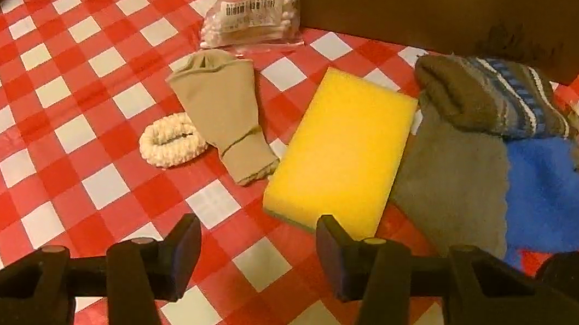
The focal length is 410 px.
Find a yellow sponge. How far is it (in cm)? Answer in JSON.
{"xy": [339, 164], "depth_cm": 24.2}
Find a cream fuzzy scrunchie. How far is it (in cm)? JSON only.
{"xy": [168, 142], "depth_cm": 28.8}
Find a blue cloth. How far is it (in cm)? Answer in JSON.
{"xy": [561, 209], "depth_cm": 22.9}
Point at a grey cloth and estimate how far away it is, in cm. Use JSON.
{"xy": [451, 179], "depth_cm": 24.6}
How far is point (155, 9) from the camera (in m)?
0.37
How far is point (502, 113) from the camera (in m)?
0.24
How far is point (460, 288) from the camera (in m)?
0.07
